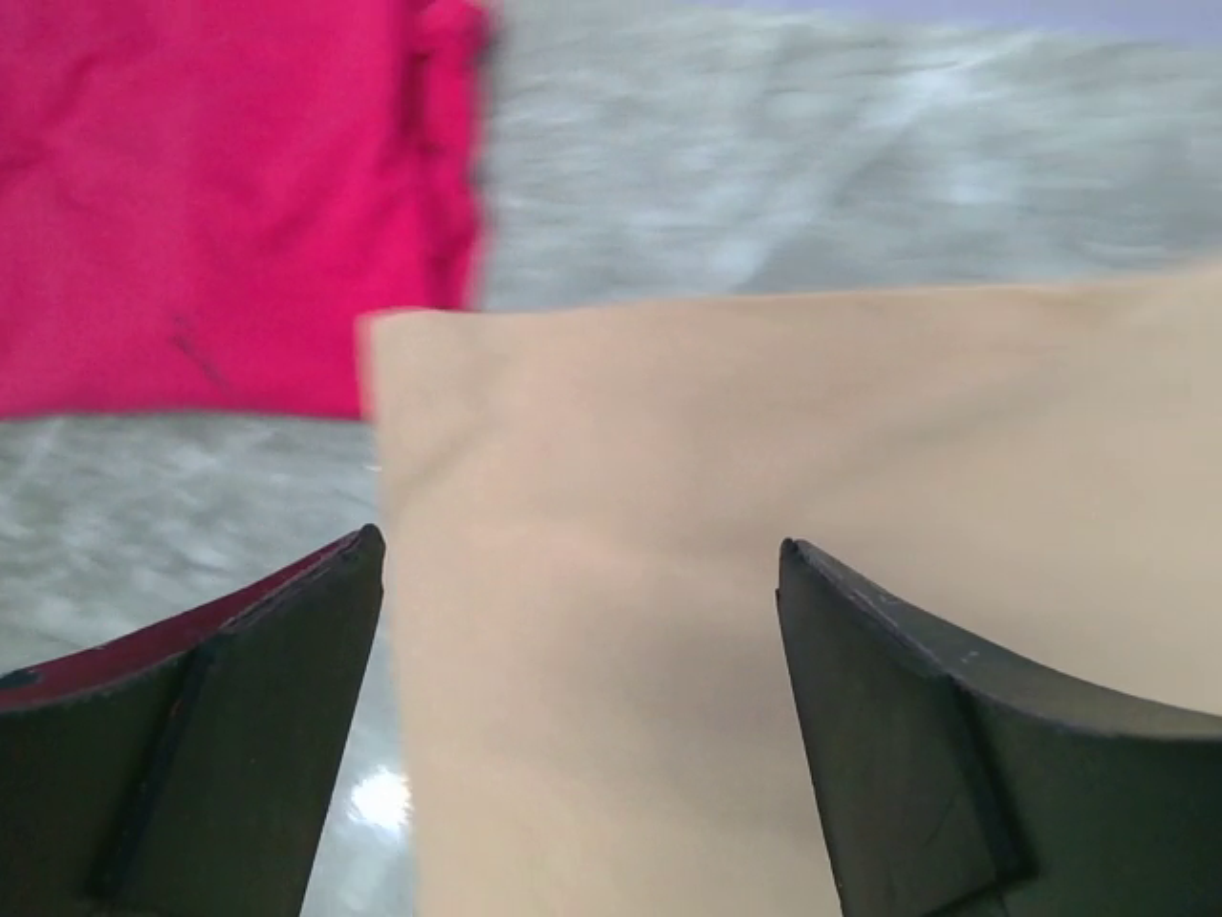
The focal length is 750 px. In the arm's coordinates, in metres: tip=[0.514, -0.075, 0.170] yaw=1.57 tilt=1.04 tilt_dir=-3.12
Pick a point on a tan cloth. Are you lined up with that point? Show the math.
Tan cloth: at (600, 472)
Where the gripper would land, going straight down: (606, 568)
Gap right in the image ≈ -0.003 m
Gap up in the image ≈ 0.038 m
Image right, in the arm's axes = (cos(yaw), sin(yaw)) = (cos(1.57), sin(1.57)) = (0.001, 1.000)
Image up, in the arm's axes = (-sin(yaw), cos(yaw)) = (-1.000, 0.001)
Move = gap right * image right + gap up * image up = -0.003 * (0.001, 1.000) + 0.038 * (-1.000, 0.001) = (-0.038, -0.003) m
Target = tip + move = (0.514, -0.075) + (-0.038, -0.003) = (0.476, -0.078) m
Distance to move = sqrt((-0.038)^2 + (-0.003)^2) = 0.038 m
Lined up (within 0.02 m)? 0.038 >= 0.02, so no
